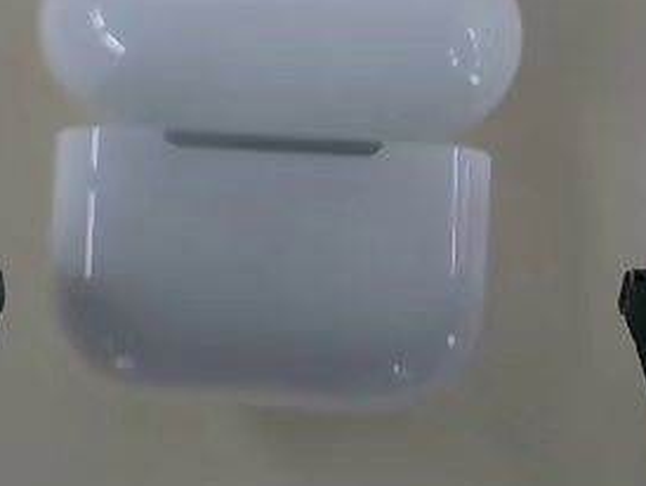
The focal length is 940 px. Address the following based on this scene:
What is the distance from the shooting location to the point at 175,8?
0.083 meters

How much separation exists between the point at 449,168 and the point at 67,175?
1.54 inches

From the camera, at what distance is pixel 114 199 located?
0.308 ft

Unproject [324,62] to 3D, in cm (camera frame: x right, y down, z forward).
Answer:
(0.0, -1.6, 8.3)

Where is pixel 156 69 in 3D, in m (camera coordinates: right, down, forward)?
(-0.015, -0.016, 0.084)

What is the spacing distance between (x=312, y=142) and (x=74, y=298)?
29 mm

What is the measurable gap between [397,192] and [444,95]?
0.013 metres

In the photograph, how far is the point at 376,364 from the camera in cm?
9.4

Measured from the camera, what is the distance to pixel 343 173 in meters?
0.095

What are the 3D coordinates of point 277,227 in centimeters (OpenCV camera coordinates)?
(-0.5, -0.1, 9.4)

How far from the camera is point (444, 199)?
0.096 m

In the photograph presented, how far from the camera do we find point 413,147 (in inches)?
3.75

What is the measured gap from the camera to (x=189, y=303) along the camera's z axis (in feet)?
0.306

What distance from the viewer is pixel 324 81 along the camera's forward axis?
0.084 m

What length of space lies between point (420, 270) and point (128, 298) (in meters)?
0.030

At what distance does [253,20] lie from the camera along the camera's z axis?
83 mm
